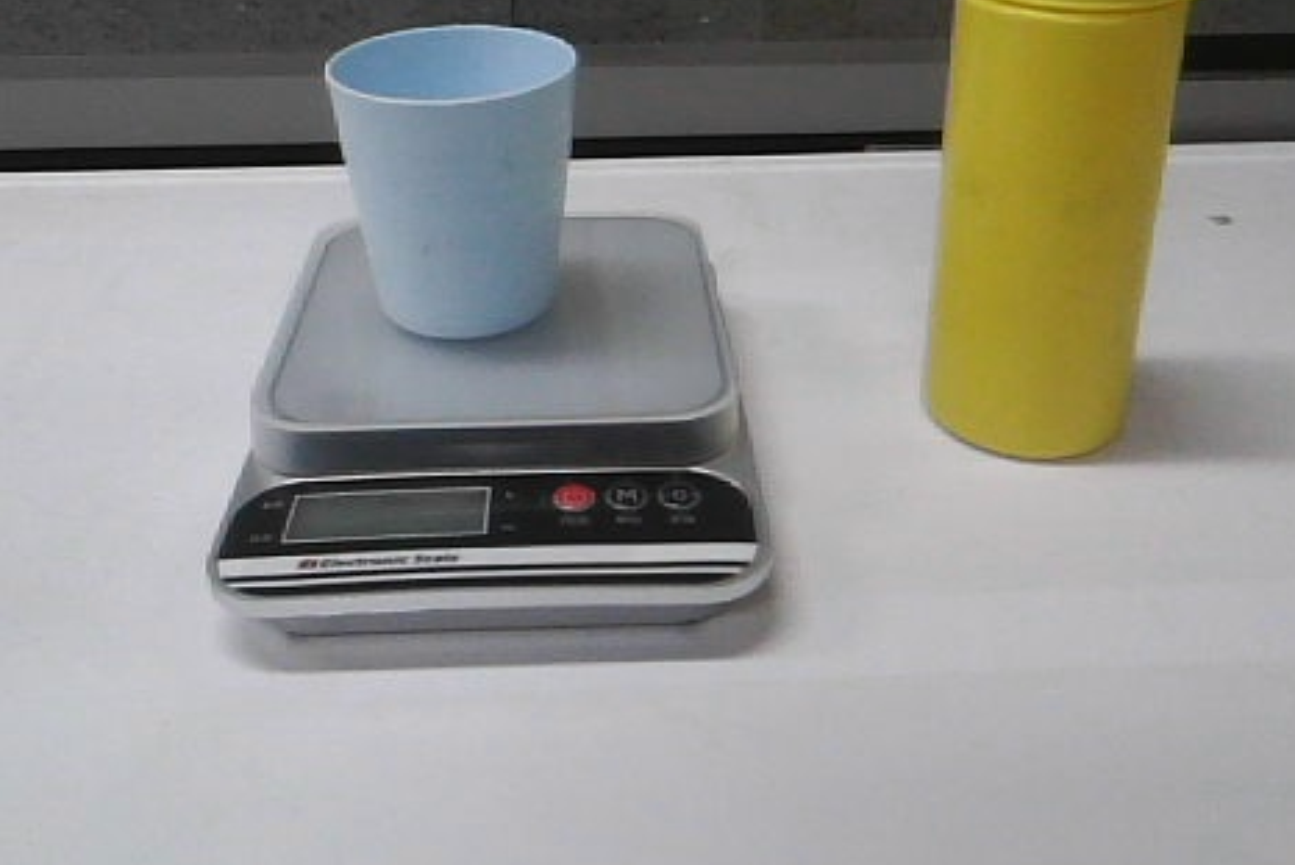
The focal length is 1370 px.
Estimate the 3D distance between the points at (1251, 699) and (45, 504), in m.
0.338
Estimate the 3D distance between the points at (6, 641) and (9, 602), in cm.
1.9
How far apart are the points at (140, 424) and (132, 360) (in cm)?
4.8
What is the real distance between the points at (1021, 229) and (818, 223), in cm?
20.6
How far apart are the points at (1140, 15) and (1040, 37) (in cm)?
2.8
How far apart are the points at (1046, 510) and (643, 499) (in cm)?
12.3
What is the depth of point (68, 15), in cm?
63.0
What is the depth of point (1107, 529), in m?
0.395
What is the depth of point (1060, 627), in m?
0.359
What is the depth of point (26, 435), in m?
0.450
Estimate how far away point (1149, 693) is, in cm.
33.4
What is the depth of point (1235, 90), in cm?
68.2
